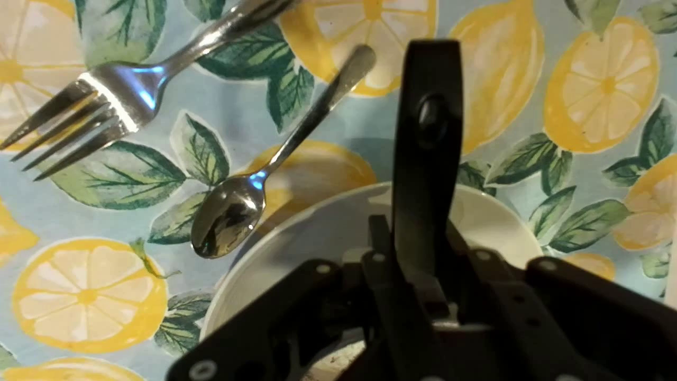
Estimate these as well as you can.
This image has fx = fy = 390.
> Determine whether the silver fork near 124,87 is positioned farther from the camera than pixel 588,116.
No
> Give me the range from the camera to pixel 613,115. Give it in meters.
Around 0.234 meters.
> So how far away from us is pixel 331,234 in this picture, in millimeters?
It's roughly 212 millimeters from the lens.
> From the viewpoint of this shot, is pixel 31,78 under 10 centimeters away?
No
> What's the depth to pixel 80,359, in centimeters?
It's about 22.5 centimeters away.
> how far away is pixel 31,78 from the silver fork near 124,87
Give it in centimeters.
That's roughly 3.5 centimeters.
